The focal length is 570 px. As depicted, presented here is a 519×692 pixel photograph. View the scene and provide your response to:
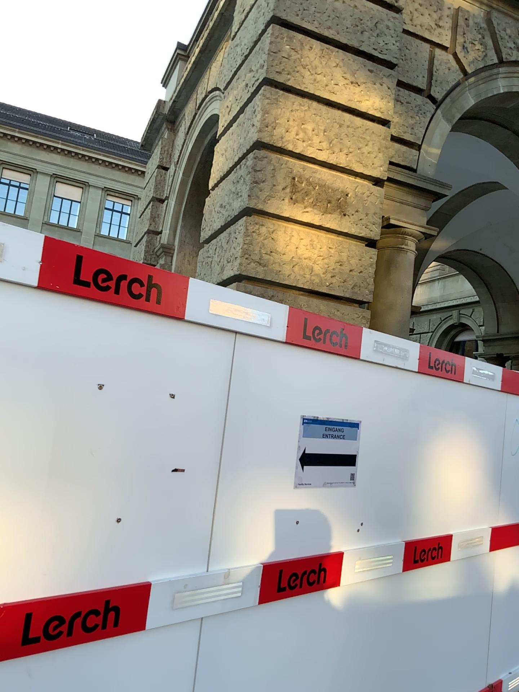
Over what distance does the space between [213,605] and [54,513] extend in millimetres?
739

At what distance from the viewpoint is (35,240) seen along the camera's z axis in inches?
63.1

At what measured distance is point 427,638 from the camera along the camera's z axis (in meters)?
3.10

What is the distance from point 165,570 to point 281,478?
599 mm

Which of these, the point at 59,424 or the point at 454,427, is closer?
the point at 59,424

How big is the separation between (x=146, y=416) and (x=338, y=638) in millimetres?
1481

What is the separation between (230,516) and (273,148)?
3086 mm

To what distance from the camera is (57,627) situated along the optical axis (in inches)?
64.3

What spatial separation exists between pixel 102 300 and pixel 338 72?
3.70 meters

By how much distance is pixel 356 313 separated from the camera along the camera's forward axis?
15.1 feet

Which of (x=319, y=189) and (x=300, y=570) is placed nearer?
(x=300, y=570)

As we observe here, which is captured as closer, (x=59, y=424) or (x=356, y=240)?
(x=59, y=424)

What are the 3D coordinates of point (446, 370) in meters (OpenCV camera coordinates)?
(1.04, 0.18, 3.20)

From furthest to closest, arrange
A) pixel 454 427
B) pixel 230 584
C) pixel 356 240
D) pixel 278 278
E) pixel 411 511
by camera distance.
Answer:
1. pixel 356 240
2. pixel 278 278
3. pixel 454 427
4. pixel 411 511
5. pixel 230 584

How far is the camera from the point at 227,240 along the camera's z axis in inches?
175

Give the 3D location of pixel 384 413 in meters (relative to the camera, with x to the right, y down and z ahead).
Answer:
(0.61, 0.36, 2.79)

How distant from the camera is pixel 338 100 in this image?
181 inches

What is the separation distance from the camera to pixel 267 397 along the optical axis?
224 centimetres

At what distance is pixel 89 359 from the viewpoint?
67.6 inches

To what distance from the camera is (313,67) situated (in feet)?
14.9

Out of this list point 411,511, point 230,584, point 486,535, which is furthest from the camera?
point 486,535

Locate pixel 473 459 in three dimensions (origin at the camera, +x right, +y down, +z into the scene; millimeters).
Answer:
(1287, 726, 3449)

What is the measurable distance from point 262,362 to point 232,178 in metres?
2.81
